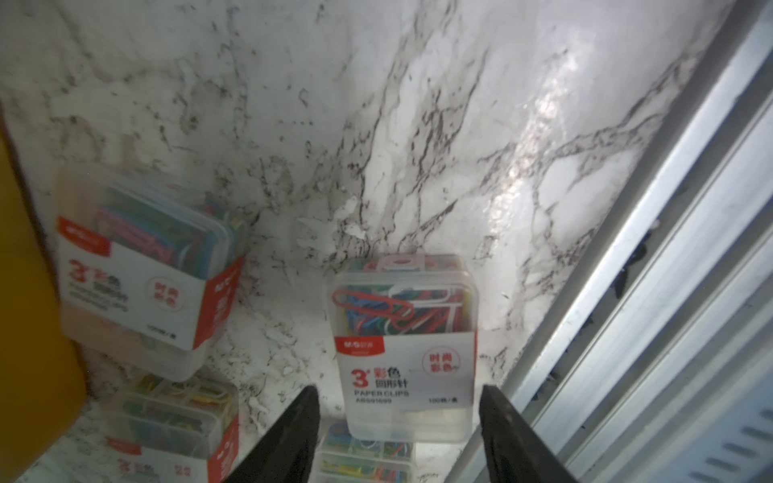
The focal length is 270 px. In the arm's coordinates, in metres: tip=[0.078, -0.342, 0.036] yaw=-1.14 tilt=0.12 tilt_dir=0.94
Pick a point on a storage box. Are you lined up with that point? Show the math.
Storage box: pixel (404, 300)
Where the gripper would land: (396, 392)
Error right in the picture ~ 0.002 m
Error up in the picture ~ 0.034 m
Picture right, in the arm's axes = (cos(yaw), sin(yaw)) = (cos(-1.14), sin(-1.14)) = (0.418, -0.909)
Picture up, in the arm's axes = (-sin(yaw), cos(yaw)) = (0.909, 0.418)
Move = error right * picture right + error up * picture up = 0.002 * (0.418, -0.909) + 0.034 * (0.909, 0.418) = (0.032, 0.012) m
New position = tip + move = (0.078, -0.342) + (0.032, 0.012) = (0.110, -0.330) m
Distance to move = sqrt(0.032**2 + 0.012**2) = 0.034 m
Lined up (within 0.02 m)? 0.034 >= 0.02, so no
